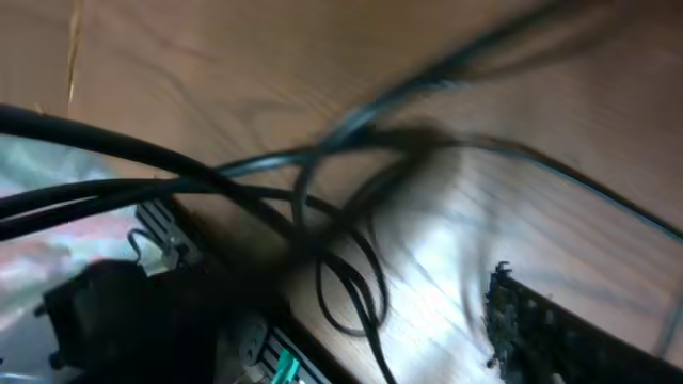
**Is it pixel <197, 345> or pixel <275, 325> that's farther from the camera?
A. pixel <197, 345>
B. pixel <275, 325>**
B

